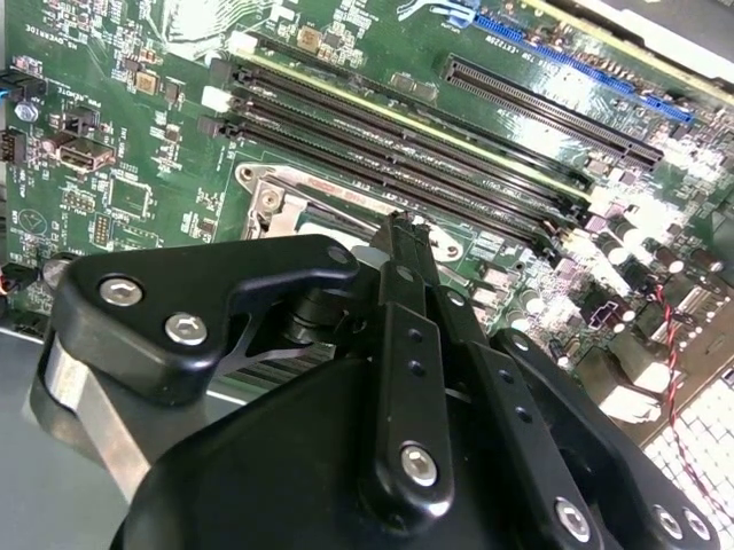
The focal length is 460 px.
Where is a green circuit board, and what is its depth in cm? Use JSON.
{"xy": [133, 62], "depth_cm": 16.5}
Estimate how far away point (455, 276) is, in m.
0.208
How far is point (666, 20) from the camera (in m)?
0.100
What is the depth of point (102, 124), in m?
0.178
